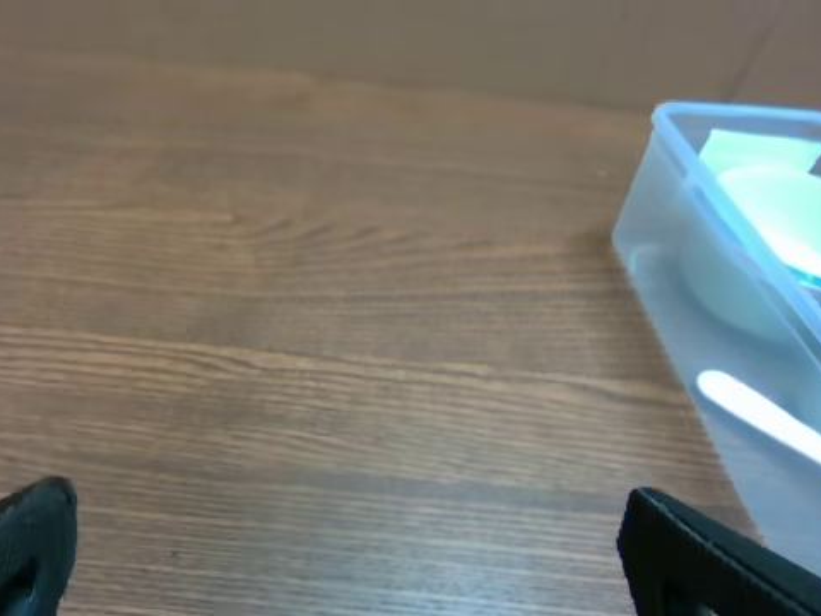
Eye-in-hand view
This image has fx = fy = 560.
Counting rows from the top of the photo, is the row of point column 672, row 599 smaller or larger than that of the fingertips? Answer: Larger.
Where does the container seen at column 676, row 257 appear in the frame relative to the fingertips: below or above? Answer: Above.
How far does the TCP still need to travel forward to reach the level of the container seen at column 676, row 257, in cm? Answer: ~23.4 centimetres.
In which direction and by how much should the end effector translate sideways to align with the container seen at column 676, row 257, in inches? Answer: Right: 7.5 inches.
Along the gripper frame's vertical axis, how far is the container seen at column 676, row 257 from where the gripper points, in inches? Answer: Down: 1.7 inches.
